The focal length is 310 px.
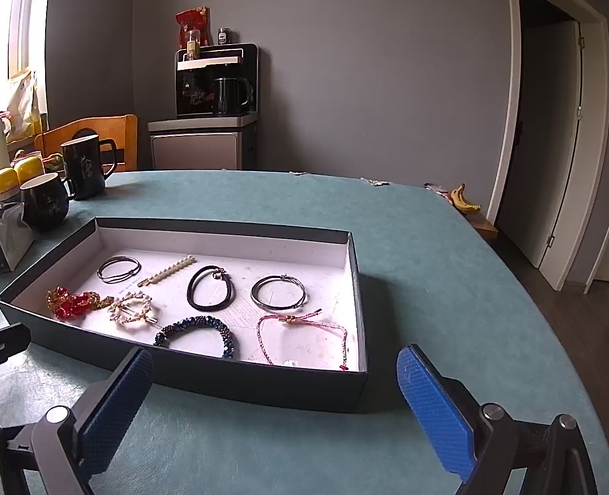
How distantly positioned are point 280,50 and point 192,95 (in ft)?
1.542

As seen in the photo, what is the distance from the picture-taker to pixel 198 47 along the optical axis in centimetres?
109.6

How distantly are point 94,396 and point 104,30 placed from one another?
1.622m

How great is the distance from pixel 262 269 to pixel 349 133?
126.6 centimetres

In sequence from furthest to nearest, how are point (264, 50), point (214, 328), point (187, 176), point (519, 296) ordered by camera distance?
point (264, 50) → point (187, 176) → point (519, 296) → point (214, 328)

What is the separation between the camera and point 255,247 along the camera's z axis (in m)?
0.304

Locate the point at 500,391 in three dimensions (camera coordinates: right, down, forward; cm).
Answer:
(15.3, 10.4, 17.7)

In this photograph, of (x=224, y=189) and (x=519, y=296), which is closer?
(x=519, y=296)

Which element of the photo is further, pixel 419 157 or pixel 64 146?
pixel 419 157

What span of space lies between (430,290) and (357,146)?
126.0 cm

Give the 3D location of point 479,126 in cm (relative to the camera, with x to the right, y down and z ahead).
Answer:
(91.4, -62.8, 130.1)

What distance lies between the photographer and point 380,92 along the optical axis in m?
1.288

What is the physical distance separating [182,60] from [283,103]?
0.537 metres

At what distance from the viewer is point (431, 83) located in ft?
4.052

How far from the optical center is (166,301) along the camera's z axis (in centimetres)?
24.0

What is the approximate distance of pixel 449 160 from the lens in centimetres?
140.3

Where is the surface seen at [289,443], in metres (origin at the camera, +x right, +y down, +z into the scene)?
(-0.006, 0.109, 0.145)

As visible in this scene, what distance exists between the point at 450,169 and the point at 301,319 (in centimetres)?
149.6

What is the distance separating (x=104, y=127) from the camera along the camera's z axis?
2.272ft

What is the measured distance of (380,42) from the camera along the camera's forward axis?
1169 mm

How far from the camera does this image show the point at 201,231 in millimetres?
301

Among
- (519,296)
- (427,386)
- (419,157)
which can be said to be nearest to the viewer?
(427,386)

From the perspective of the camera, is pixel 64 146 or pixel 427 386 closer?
pixel 427 386
